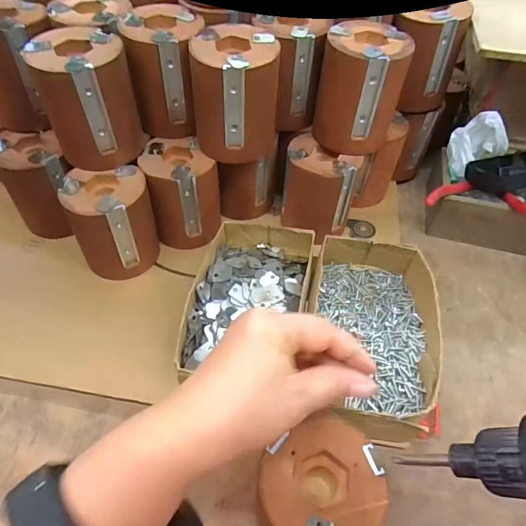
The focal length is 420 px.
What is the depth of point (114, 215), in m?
0.394
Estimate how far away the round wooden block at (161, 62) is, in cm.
42.0
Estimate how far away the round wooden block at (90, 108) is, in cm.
38.4
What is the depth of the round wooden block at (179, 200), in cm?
45.6
